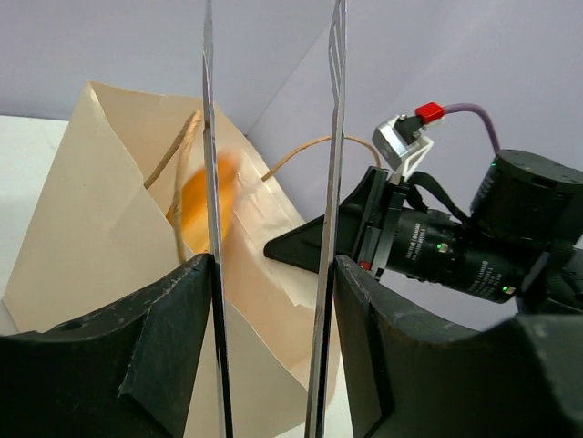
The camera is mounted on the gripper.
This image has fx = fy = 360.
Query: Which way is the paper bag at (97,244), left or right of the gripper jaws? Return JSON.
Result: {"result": "left"}
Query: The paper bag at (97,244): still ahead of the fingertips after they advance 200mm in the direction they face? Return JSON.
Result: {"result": false}
